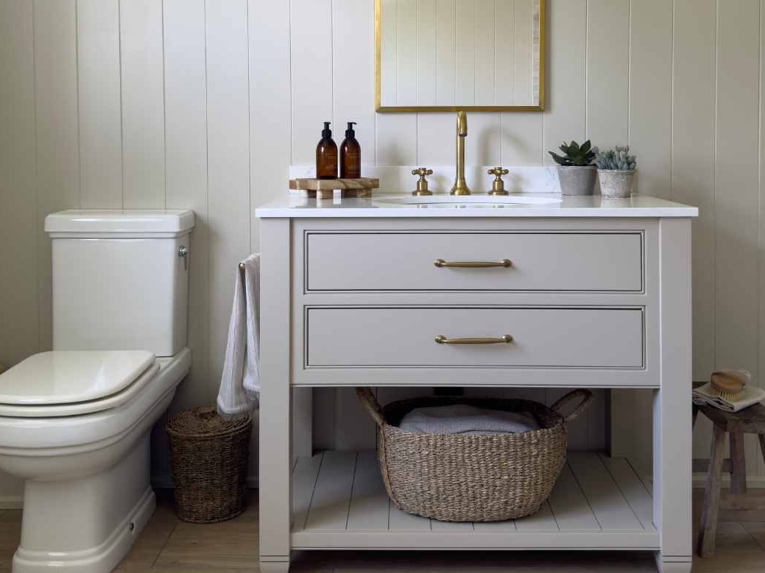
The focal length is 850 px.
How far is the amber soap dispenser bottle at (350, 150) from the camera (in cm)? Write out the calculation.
Edges: (350, 121), (350, 178)
Physical size parallel to the image plane: about 15.7 cm
Size in the image = 178 - 121 = 57 px
Depth = focal length * physical size / size in the image = 850 * 15.7 / 57 = 234.1 cm
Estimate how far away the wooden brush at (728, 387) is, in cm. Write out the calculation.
Edges: (709, 383), (746, 383)
Physical size parallel to the image plane: about 9.2 cm
Size in the image = 746 - 709 = 37 px
Depth = focal length * physical size / size in the image = 850 * 9.2 / 37 = 211.4 cm
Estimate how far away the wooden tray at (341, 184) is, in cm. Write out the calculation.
Edges: (289, 188), (379, 187)
Physical size parallel to the image plane: about 23.3 cm
Size in the image = sqrt((379 - 289)^2 + (188 - 187)^2) = 90 px
Depth = focal length * physical size / size in the image = 850 * 23.3 / 90 = 220.1 cm
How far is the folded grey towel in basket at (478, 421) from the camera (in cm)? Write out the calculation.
Edges: (399, 422), (538, 422)
Physical size parallel to the image plane: about 34.6 cm
Size in the image = 538 - 399 = 139 px
Depth = focal length * physical size / size in the image = 850 * 34.6 / 139 = 211.6 cm
